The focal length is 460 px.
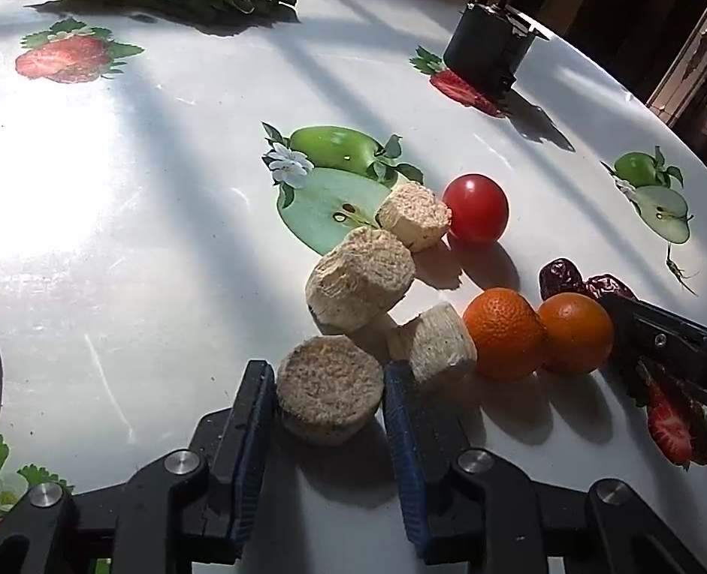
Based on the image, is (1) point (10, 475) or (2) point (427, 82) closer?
(1) point (10, 475)

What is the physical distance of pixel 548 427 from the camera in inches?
6.01

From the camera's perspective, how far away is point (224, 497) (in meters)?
0.07

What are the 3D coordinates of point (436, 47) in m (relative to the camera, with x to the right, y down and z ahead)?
(0.071, -0.197, 0.342)

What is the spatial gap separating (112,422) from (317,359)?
0.06 m

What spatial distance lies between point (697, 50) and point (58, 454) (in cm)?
297.5

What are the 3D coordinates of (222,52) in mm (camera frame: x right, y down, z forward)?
(-74, -134, 233)

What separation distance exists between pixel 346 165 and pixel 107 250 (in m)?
0.11

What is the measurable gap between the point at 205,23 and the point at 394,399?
26.4 centimetres

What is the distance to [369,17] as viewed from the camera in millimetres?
339

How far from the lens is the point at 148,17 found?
23.8cm

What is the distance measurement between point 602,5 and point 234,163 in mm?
1299

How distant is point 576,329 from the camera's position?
14.9cm

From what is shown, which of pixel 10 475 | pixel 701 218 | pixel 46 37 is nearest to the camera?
pixel 10 475

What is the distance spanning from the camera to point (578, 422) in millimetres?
158

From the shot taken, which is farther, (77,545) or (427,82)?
(427,82)

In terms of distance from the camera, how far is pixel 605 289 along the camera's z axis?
18.1cm

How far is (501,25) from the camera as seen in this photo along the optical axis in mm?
279

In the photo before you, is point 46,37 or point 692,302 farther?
point 692,302

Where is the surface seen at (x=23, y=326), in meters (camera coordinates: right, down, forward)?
(-0.097, 0.014, 0.111)

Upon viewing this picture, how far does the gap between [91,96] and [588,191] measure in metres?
0.30

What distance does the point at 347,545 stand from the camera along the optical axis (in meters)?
0.11

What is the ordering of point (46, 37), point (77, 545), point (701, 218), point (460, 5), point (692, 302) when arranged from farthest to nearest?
point (460, 5) > point (701, 218) > point (692, 302) > point (46, 37) > point (77, 545)
